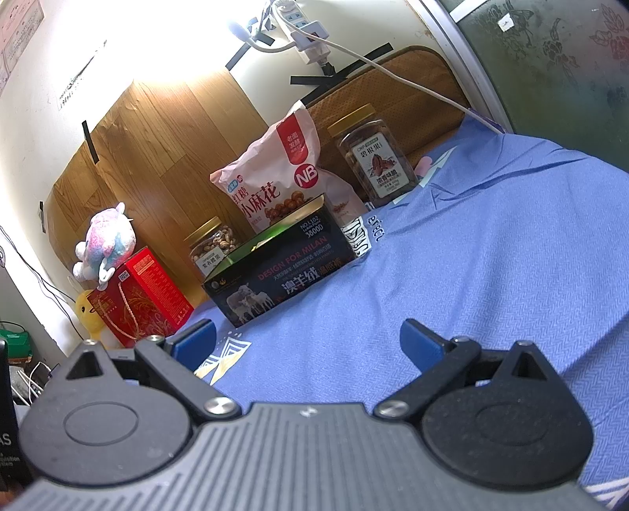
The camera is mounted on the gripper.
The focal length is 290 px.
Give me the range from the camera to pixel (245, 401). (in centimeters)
The depth is 25 centimeters.

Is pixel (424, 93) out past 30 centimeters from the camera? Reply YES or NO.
YES

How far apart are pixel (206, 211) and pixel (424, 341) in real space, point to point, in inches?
Around 24 inches.

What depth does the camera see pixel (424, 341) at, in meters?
Roughly 0.10 meters.

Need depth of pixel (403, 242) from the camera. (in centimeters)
Roughly 32 centimeters.

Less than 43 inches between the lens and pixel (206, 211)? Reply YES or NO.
YES

